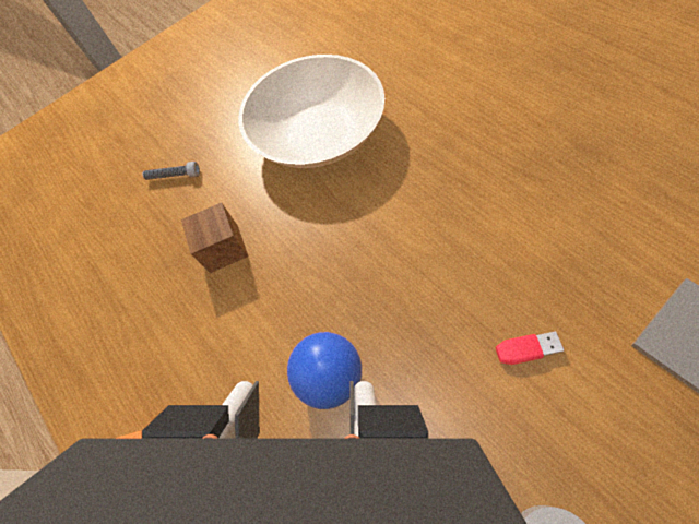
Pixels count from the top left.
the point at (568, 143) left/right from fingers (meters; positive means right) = +0.18
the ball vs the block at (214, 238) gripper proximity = ball
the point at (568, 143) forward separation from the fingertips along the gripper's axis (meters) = 0.17
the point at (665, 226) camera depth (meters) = 0.28
